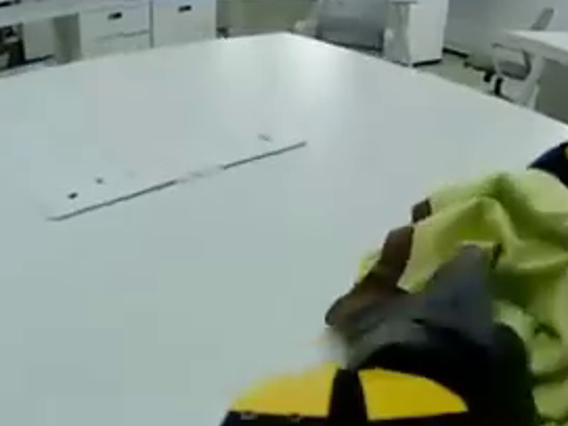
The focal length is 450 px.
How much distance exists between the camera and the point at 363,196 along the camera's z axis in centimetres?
41.8

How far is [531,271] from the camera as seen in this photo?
8.57 inches

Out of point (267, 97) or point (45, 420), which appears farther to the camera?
point (267, 97)

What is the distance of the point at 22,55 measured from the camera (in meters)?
3.726

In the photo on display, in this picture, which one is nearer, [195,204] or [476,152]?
[195,204]

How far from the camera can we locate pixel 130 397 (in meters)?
0.219

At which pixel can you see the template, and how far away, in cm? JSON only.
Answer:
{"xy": [170, 175], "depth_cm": 43.4}

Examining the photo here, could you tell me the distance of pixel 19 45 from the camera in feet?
12.098

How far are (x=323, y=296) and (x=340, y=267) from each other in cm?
3.6

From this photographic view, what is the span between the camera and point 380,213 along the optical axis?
39.2cm

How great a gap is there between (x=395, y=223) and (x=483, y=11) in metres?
4.841

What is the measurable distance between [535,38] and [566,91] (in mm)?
494

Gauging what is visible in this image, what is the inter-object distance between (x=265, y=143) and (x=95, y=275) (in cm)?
27.0

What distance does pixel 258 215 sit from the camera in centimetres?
38.4

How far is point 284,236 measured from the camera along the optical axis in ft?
1.178

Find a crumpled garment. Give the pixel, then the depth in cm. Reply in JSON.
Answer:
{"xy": [558, 290], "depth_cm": 20.8}

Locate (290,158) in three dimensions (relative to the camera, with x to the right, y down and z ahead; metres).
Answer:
(0.007, -0.060, 0.485)

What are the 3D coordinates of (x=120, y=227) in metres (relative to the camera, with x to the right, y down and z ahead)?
(-0.139, 0.014, 0.357)

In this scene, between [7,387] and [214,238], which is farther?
[214,238]
